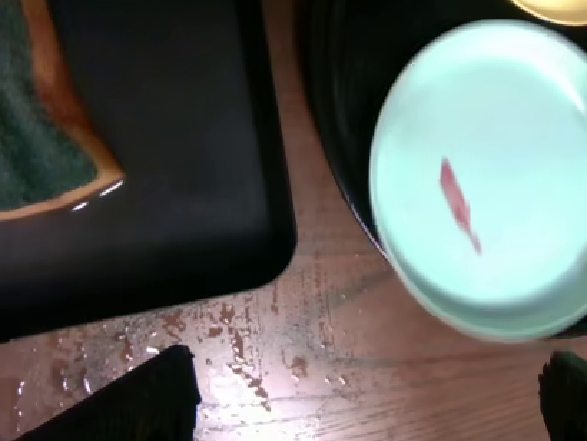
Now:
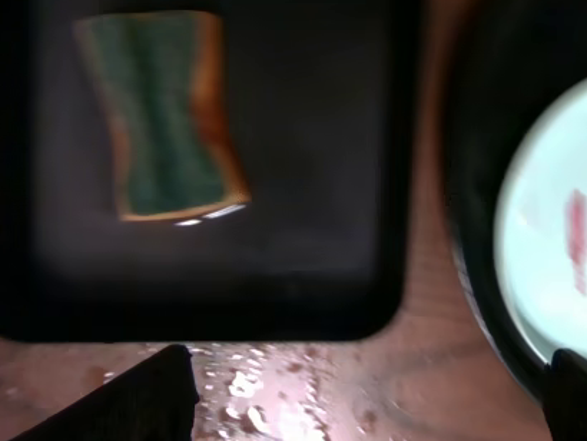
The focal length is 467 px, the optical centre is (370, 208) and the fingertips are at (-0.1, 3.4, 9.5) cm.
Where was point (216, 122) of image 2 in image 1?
[67, 102]
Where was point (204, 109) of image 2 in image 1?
[49, 91]
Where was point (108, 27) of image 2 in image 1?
out of view
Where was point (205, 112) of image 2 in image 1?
[51, 94]
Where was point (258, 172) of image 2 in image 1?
[127, 146]
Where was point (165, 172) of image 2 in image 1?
[24, 162]
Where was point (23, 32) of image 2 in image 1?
out of view
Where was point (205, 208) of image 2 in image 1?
[79, 191]
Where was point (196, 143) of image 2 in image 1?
[50, 127]
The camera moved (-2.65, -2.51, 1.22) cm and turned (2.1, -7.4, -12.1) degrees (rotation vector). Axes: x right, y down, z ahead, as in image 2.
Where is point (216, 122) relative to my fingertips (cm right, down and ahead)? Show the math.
Same point in image 1: (67, 102)
Lens distortion: small
With the camera's turn undone = (67, 102) rotated by (-2.1, 7.4, 12.1) degrees = (173, 76)
Parallax in y = 76 - 122 = -46 px
Pixels from centre = 76 - 208 = -132 px
Depth = (focal length * move down - pixels from centre * move ahead) / parallax = (467 * (-2.51) - (-132) * 1.22) / (-46) = (-1172.17 - (-161.04)) / (-46) = -1011.13 / (-46) = 22.0 cm
Right of the camera = (x - centre x) * depth / focal length = (216 - 370) * 22.0 / 467 = -7.3 cm
Down from the camera = (y - centre y) * depth / focal length = (122 - 208) * 22.0 / 467 = -4.1 cm
Offset = (right, down, depth) - fingertips = (-7.3, -4.1, 22.0) - (-0.1, 3.4, 9.5) = (-7.2, -7.5, 12.5) cm
Between the fingers? no
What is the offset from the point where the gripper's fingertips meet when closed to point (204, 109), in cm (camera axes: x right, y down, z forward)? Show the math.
Same point in image 1: (49, 91)
Lens distortion: small
With the camera's turn undone = (49, 91) rotated by (-2.1, 7.4, 12.1) degrees = (160, 63)
Parallax in y = 63 - 109 = -46 px
Pixels from centre = 63 - 208 = -145 px
Depth = (focal length * move down - pixels from centre * move ahead) / parallax = (467 * (-2.51) - (-145) * 1.22) / (-46) = (-1172.17 - (-176.9)) / (-46) = -995.27 / (-46) = 21.6 cm
Right of the camera = (x - centre x) * depth / focal length = (204 - 370) * 21.6 / 467 = -7.7 cm
Down from the camera = (y - centre y) * depth / focal length = (109 - 208) * 21.6 / 467 = -4.6 cm
Offset = (right, down, depth) - fingertips = (-7.7, -4.6, 21.6) - (-0.1, 3.4, 9.5) = (-7.6, -8.0, 12.1) cm
Between the fingers? no
